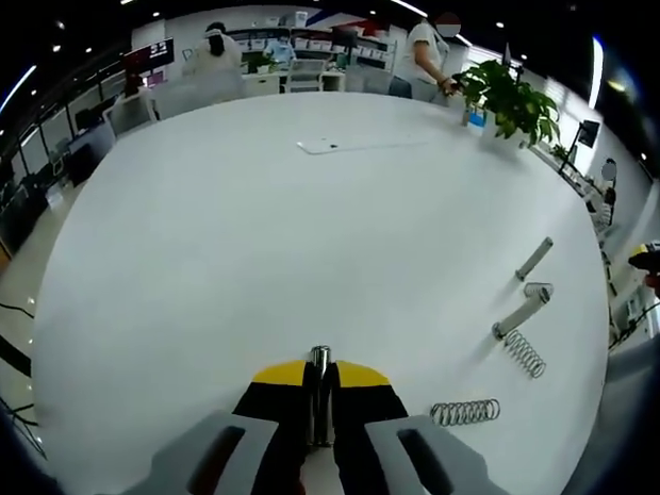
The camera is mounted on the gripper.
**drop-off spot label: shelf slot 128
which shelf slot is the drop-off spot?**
slot 128

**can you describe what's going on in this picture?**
a gripper with yellow and black fingertips is holding a shiny metal cylinder over a big white table, with a few more metal parts and coil springs off to the right. behind the table there's an office-like room with several people, chairs, shelves and a leafy green plant.

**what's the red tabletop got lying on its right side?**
the tabletop is white, and it has metal parts and springs there

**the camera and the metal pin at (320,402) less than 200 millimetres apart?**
yes

